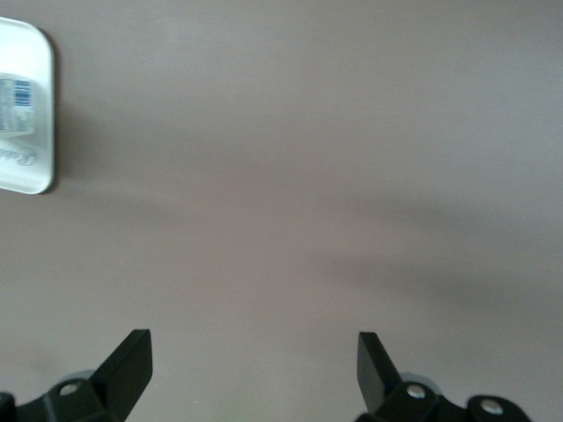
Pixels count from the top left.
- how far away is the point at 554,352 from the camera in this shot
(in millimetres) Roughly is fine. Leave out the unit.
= 500
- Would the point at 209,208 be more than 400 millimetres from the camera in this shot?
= Yes.
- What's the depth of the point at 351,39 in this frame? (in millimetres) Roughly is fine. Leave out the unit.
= 409
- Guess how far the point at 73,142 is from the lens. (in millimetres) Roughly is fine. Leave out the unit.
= 476
